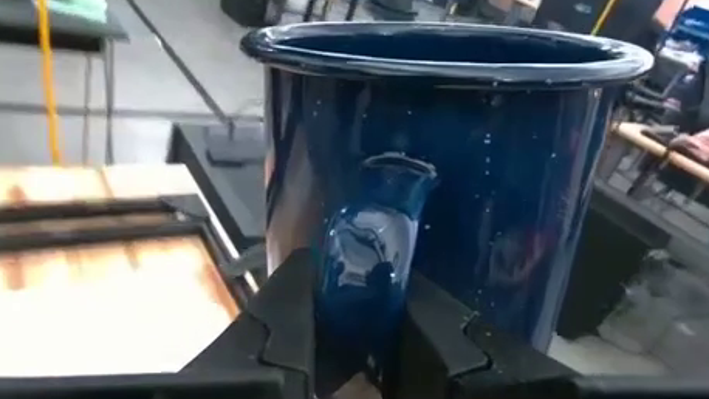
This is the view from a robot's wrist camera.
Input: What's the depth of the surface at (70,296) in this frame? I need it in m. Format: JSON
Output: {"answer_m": 0.53}
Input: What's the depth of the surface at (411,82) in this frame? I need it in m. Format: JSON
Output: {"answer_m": 0.09}
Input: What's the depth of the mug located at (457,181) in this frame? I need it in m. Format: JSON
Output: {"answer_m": 0.10}
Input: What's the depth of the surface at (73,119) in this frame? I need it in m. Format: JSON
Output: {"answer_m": 2.24}
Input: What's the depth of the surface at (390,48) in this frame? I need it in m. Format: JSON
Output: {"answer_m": 0.16}
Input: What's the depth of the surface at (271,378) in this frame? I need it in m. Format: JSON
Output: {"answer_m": 0.04}
